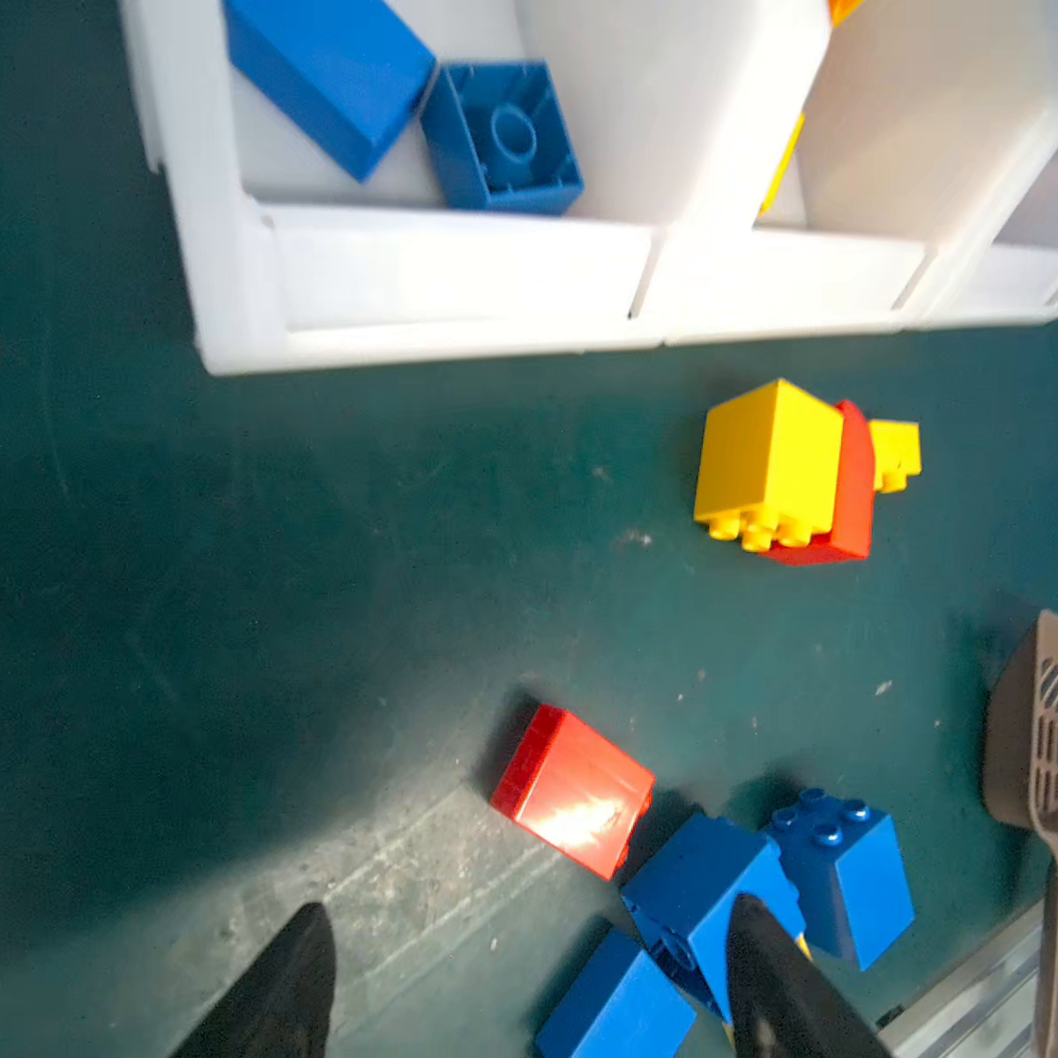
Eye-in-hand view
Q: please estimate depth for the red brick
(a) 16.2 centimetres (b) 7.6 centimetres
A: a
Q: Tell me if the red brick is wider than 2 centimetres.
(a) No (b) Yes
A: b
